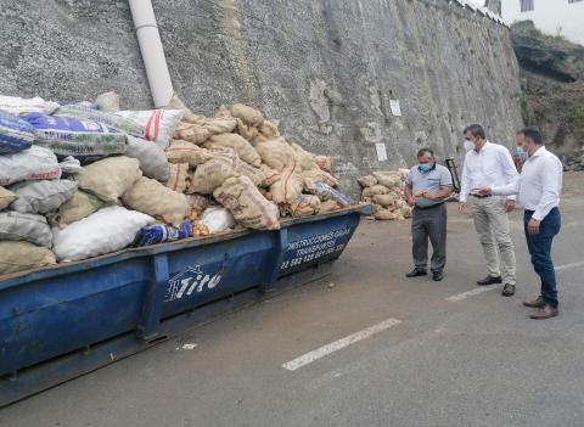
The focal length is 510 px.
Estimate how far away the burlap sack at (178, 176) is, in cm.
497.3
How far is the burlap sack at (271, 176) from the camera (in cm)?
566.0
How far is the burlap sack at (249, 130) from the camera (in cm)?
623.0
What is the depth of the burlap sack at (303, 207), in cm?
549.6
